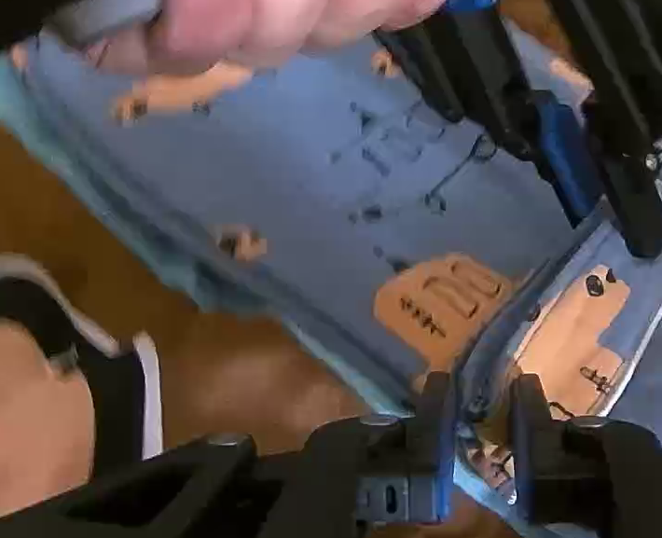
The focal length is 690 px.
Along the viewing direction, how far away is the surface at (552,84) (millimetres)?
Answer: Approx. 281 millimetres
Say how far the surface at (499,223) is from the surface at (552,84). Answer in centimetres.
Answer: Approx. 9.3 centimetres
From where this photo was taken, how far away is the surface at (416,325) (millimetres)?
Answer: Approx. 187 millimetres
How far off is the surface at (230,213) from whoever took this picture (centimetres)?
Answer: Approx. 21.8 centimetres
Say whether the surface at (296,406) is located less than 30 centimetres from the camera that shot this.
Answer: Yes
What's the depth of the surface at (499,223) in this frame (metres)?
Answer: Approx. 0.225 metres
